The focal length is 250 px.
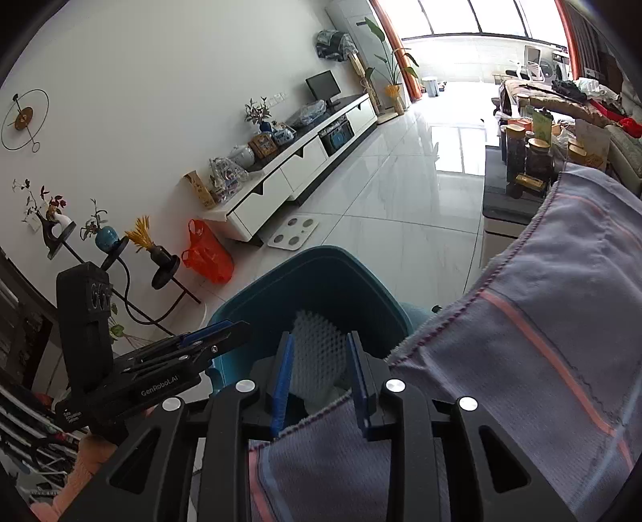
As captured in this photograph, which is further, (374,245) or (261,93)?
(261,93)

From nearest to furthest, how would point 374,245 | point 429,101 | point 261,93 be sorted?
1. point 374,245
2. point 261,93
3. point 429,101

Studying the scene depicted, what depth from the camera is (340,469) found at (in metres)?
0.088

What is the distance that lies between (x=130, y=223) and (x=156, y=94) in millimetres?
898

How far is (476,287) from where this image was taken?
0.399 ft

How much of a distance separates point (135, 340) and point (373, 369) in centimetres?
180.2

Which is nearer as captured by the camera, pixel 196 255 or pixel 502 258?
pixel 502 258

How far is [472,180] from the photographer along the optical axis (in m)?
1.240

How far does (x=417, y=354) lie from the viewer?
0.114 m

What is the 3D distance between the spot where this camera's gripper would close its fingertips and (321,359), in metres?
0.196

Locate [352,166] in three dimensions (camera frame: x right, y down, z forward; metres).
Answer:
(0.287, -0.903, 1.870)

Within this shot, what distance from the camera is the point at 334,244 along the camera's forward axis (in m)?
1.337

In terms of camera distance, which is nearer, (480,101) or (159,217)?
(159,217)

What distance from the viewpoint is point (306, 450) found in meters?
0.102

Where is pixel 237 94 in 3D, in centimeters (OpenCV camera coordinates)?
(-61.5, -140.2, 145.0)

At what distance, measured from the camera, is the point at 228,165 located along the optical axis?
145.5cm

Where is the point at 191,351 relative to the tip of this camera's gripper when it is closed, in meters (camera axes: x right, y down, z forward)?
(-0.085, 0.014, 0.015)

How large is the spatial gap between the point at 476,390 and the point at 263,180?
158.9 cm

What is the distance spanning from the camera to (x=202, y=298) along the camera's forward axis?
151.7cm

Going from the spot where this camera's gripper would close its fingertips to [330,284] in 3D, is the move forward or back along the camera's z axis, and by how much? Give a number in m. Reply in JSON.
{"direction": "forward", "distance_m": 0.168}

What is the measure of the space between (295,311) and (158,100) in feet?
5.730

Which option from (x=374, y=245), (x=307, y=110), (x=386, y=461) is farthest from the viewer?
(x=307, y=110)

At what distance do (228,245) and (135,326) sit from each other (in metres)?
0.891

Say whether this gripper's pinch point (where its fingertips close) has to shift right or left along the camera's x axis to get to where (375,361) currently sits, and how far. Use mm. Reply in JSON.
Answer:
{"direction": "right", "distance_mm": 22}

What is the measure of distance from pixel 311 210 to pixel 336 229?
13.19 inches

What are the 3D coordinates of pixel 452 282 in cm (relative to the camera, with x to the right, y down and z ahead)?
(55.3, 2.7, 90.2)

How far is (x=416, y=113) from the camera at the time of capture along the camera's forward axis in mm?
2241
